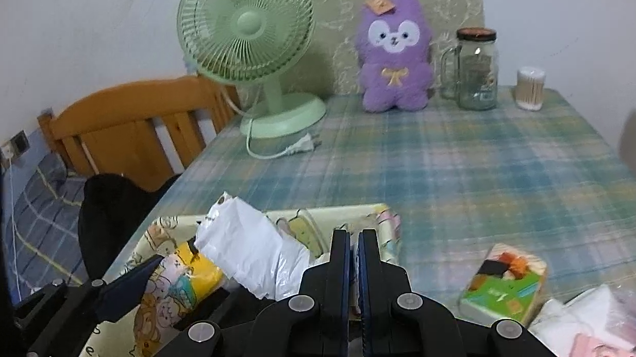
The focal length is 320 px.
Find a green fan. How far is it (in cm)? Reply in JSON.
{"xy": [250, 47], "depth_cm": 42.8}
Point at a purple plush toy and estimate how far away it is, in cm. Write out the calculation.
Location: (394, 63)
Edge pixels: (358, 54), (429, 51)
Size in pixels = sqrt((429 - 358)**2 + (54 - 51)**2) = 71 px
True size ~ 12.8 cm
Distance from the camera = focal length * true size / size in pixels = 320 * 12.8 / 71 = 57.7 cm
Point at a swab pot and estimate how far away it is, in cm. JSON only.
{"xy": [529, 88], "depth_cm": 49.4}
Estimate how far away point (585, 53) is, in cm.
53.7
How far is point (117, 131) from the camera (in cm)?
76.7
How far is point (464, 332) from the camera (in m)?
0.070
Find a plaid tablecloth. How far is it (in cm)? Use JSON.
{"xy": [457, 166], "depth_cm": 40.1}
